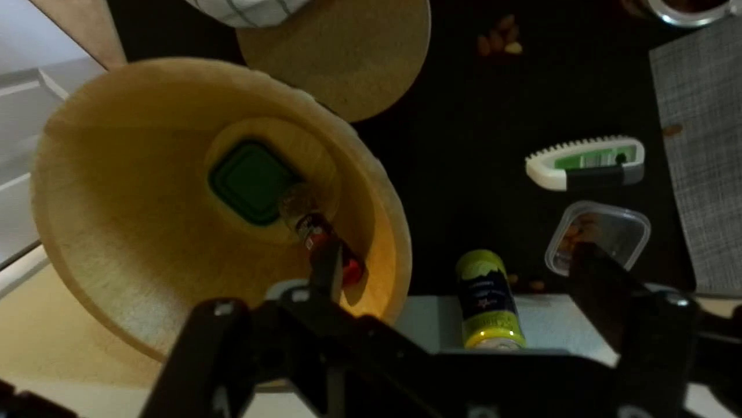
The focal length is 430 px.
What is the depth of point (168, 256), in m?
0.441
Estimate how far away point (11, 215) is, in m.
0.805
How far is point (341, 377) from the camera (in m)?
0.097
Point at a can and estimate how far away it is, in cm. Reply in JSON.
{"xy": [493, 331], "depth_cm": 37.6}
